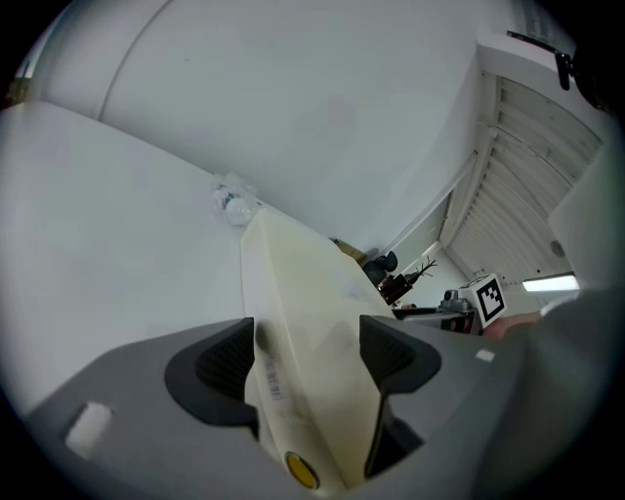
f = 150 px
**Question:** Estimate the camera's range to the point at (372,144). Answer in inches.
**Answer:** roughly 19.9 inches

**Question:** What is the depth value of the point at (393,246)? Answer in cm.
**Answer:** roughly 143.1 centimetres

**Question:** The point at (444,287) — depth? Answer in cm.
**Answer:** roughly 374.1 centimetres

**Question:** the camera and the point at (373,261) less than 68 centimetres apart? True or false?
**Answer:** false

